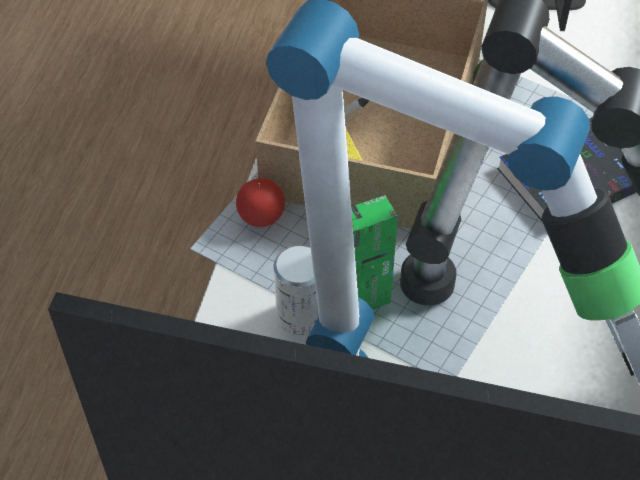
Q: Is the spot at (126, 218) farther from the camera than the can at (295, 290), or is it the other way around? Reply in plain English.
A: From the camera's viewpoint, the farther of the spot at (126, 218) and the can at (295, 290) is the spot at (126, 218).
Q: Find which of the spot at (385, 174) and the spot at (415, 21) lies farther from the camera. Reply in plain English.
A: Of the two, the spot at (385, 174) and the spot at (415, 21), the farther is the spot at (415, 21).
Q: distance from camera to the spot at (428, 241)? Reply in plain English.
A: Looking through the camera, the spot at (428, 241) is about 1.44 m away.
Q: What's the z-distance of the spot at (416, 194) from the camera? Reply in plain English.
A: From the look of it, the spot at (416, 194) is 1.57 m from the camera.
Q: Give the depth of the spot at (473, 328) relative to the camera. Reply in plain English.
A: The depth of the spot at (473, 328) is 1.53 m.
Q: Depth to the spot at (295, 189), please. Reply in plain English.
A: The camera sees the spot at (295, 189) at a depth of 1.64 m.
